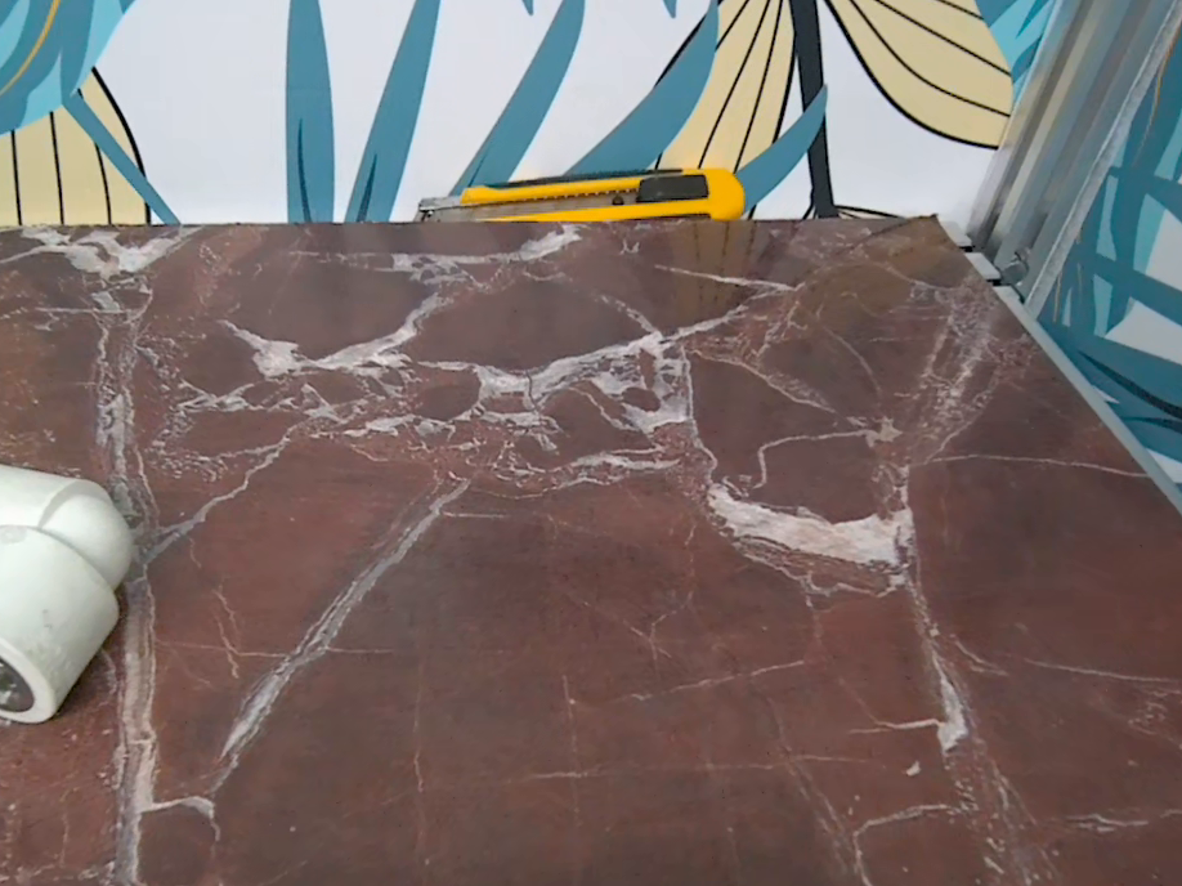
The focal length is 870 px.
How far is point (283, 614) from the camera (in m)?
0.25
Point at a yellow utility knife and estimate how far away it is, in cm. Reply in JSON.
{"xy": [661, 192], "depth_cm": 41.8}
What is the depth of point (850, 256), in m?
0.39
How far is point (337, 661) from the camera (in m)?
0.24
